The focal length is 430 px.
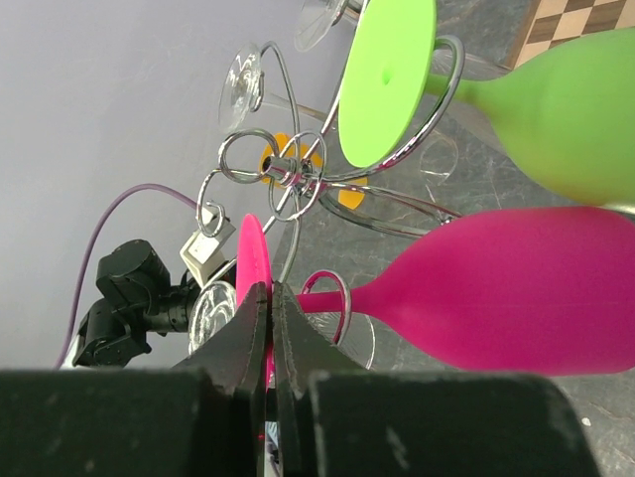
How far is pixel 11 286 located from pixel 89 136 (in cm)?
31.2

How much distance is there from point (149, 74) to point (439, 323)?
0.799m

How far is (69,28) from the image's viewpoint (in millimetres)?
701

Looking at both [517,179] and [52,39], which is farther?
[52,39]

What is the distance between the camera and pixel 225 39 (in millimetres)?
841

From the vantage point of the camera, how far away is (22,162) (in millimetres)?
703

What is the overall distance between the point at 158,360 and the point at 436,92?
86.9 centimetres

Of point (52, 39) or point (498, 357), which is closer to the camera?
point (498, 357)

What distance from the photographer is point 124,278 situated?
0.439 meters

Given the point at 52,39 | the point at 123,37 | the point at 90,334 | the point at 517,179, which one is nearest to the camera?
the point at 90,334

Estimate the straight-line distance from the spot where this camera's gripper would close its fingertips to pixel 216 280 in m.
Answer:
0.314

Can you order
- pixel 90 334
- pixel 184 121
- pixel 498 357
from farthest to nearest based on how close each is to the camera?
pixel 184 121
pixel 90 334
pixel 498 357

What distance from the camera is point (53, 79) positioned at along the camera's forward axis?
70.2 centimetres

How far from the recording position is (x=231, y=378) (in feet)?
0.230

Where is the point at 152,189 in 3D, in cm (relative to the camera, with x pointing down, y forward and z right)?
(-9.8, 82.6, -33.0)

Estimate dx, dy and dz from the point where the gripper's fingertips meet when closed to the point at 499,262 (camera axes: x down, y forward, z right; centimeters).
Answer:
(-0.9, 1.1, 8.1)

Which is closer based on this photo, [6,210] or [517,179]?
[517,179]

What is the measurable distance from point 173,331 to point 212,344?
0.432 metres

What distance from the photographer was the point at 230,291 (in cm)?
41.8

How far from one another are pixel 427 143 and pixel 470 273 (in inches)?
20.35

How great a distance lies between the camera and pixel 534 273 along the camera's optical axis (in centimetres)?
15.9

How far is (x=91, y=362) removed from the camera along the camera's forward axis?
47.4 cm

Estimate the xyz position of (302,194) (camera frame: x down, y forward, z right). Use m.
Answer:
(-0.027, 0.262, -0.010)

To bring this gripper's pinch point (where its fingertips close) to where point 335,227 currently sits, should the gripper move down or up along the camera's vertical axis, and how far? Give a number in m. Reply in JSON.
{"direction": "up", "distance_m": 0.038}

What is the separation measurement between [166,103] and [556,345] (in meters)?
0.809

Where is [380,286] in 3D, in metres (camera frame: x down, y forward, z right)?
(0.018, 0.162, 0.023)

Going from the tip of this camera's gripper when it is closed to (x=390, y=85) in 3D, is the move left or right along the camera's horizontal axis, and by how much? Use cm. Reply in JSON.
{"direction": "right", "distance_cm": 4.3}
